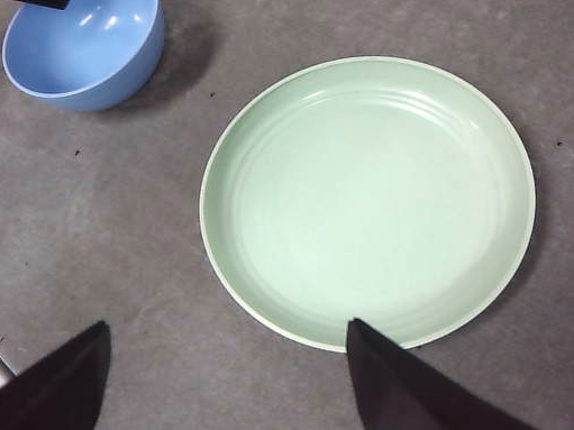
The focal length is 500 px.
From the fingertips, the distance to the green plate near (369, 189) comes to 23.6cm.
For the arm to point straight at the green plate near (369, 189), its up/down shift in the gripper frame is 3.3cm down.
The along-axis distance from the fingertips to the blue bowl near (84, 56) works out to 35.9cm.
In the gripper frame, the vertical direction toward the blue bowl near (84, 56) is up.
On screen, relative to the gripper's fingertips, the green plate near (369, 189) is higher.
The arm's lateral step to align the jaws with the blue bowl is 12.4cm to the left.
